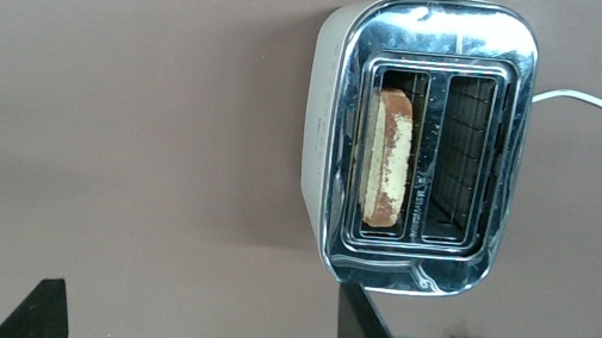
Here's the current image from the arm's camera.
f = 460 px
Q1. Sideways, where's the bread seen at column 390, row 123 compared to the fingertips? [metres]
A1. It comes to 0.119 m right.

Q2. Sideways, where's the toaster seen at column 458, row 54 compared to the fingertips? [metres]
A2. It comes to 0.178 m right.

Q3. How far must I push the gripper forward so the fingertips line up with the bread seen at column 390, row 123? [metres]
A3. Looks like 0.165 m.

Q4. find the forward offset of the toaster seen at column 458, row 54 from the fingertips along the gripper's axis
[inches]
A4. 7.5 in.

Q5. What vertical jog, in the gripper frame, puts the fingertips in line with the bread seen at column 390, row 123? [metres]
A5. The gripper should go 0.042 m up.

